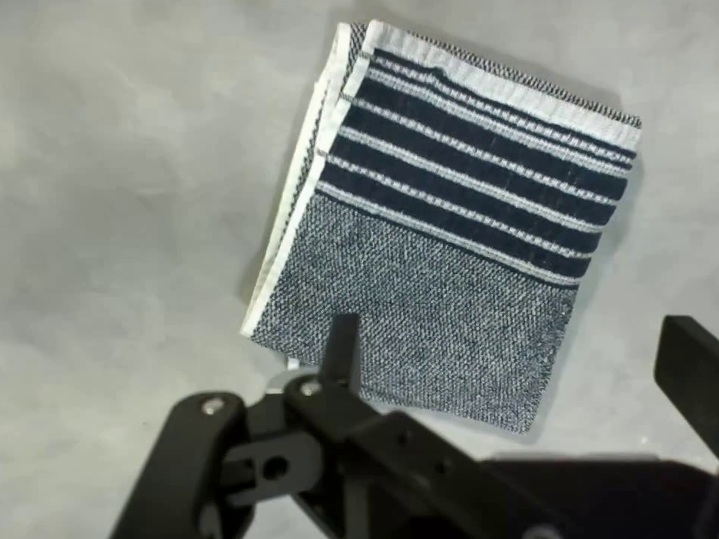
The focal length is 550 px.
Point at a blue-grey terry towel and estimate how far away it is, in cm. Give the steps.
Location: (460, 165)
Edge pixels: (289, 175), (576, 286)
Span in pixels = √((576 − 289)² + (286 − 175)²) = 308 px
Actual span ≈ 22.3 cm
Depth = focal length × actual span / span in pixels = 550 × 22.3 / 308 = 39.8 cm
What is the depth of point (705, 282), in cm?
43.1
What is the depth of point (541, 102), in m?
0.373
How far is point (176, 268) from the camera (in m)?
0.409
